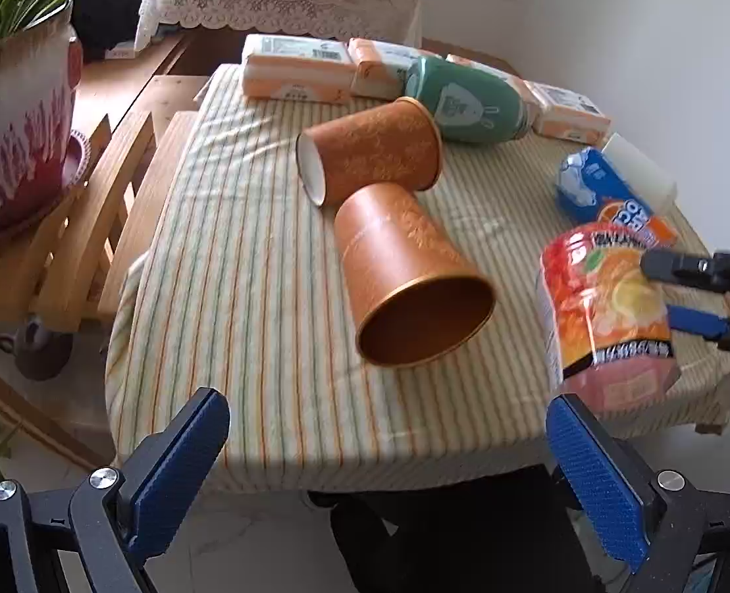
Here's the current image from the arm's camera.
Find out if the spot at pixel column 388, row 1 is farther than 0.34m from the camera yes
Give me the range from the camera to the spot at pixel column 728, row 246. [m] Reply in plain English. The camera is 0.704m from the spot at pixel column 728, row 246.
What depth does the camera see the spot at pixel column 649, row 284 at? [m] Reply in plain English. Depth: 0.187m.
